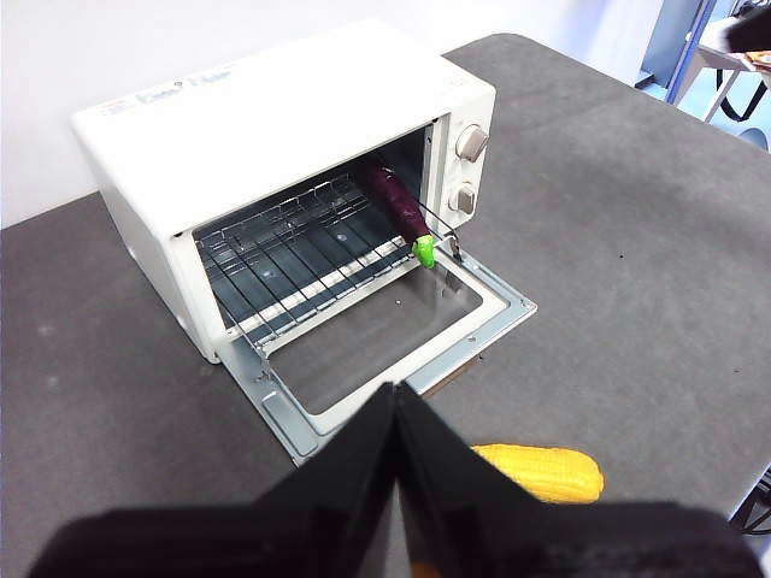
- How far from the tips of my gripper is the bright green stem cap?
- My estimate: 43.6 centimetres.
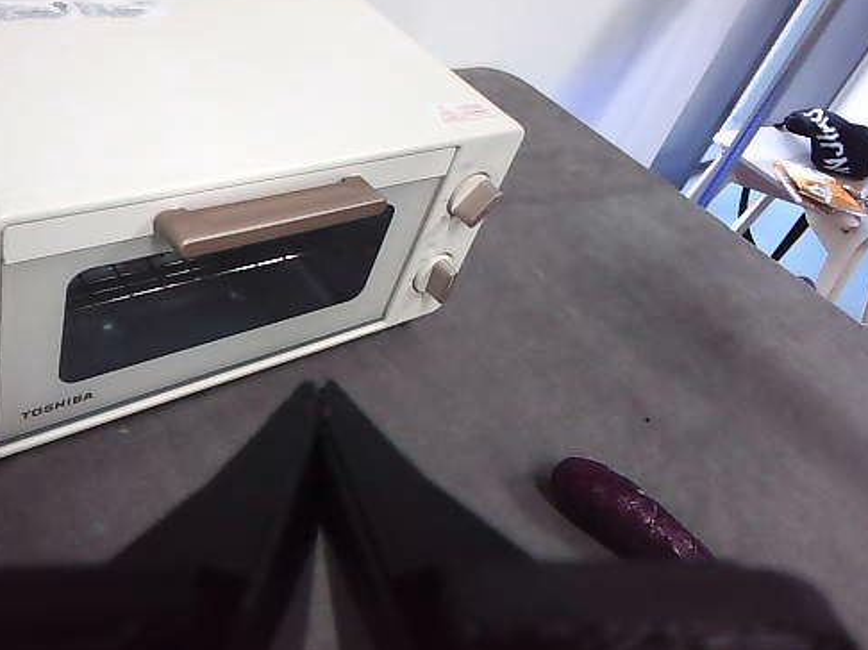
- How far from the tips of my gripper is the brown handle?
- My estimate: 29.0 centimetres.
